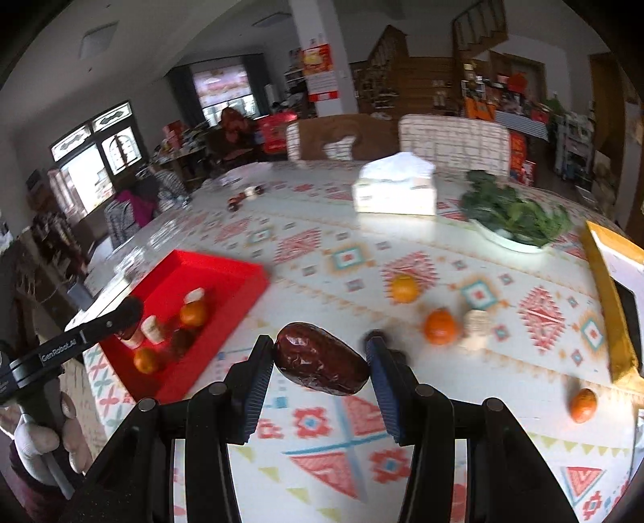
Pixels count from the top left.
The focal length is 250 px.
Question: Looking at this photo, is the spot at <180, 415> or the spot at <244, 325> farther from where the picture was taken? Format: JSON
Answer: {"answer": "spot at <244, 325>"}

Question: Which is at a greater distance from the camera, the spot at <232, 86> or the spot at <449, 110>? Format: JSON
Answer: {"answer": "spot at <232, 86>"}

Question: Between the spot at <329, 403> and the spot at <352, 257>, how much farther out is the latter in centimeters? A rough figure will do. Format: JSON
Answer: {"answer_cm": 15}

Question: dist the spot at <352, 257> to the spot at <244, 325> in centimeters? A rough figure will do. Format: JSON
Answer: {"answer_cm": 17}

